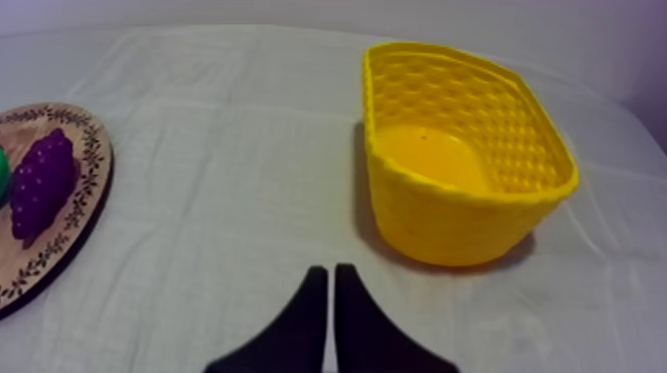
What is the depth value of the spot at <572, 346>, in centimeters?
I'd say 27.7 centimeters.

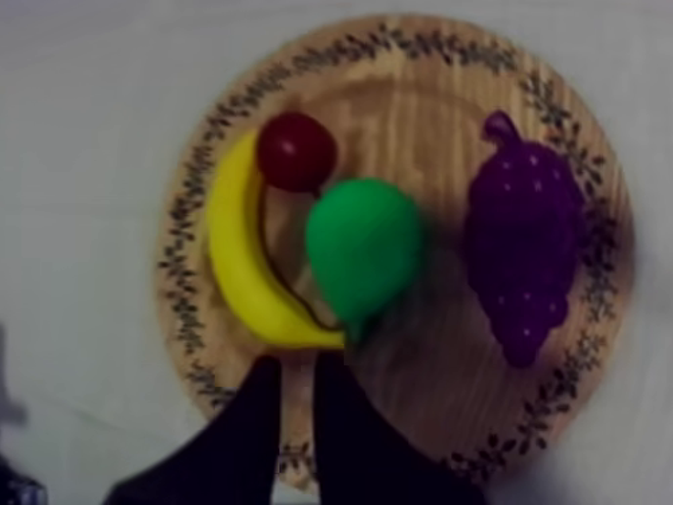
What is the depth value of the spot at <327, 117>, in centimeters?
I'd say 33.8 centimeters.

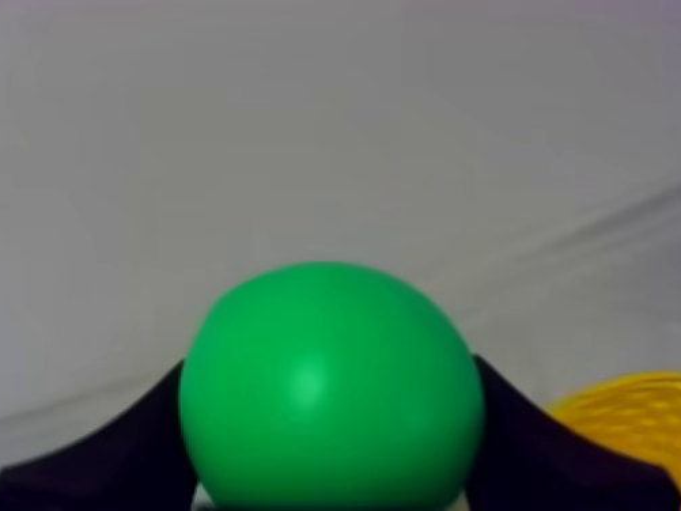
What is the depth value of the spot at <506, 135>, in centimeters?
I'd say 46.1 centimeters.

